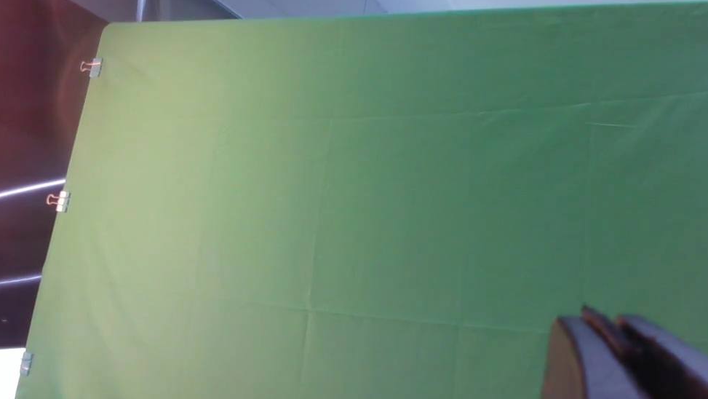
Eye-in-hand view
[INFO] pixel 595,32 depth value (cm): 66.4
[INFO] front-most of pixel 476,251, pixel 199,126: pixel 476,251
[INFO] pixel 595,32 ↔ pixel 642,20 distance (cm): 4.3
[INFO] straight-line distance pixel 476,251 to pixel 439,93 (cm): 17.8
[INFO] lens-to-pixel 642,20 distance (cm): 64.8
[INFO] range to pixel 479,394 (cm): 67.3
